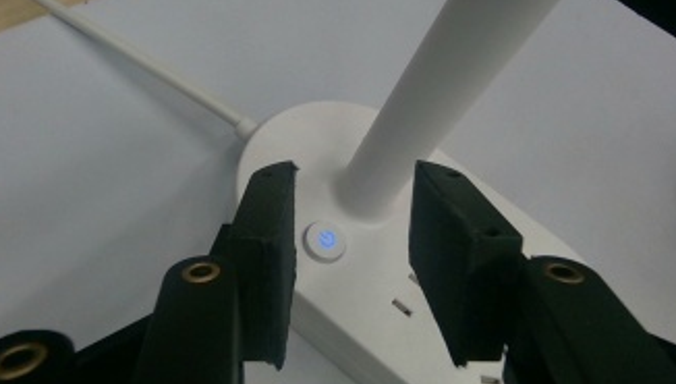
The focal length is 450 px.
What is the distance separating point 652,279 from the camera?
0.256m

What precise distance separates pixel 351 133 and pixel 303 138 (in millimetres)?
23

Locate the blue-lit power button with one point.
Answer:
[324,237]

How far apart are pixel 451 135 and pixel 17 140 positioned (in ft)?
0.715

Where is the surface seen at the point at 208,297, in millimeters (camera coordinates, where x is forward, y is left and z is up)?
(63, 18, -15)

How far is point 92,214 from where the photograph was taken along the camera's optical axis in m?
0.174

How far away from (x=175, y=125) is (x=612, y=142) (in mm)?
282

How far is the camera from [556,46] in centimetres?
35.4

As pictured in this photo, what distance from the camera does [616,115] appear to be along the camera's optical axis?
1.082 ft

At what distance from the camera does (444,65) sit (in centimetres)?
11.6

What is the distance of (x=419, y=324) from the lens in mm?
163

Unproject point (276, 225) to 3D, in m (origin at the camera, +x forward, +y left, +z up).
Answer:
(0.078, 0.011, -0.006)

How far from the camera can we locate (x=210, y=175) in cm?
20.0

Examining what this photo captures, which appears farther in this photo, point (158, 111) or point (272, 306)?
point (158, 111)

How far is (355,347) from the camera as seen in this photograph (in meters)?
0.156

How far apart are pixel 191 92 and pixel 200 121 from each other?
0.052 ft

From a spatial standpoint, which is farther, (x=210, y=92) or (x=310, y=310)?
(x=210, y=92)

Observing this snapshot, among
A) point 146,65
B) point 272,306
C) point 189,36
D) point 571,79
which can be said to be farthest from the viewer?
point 571,79
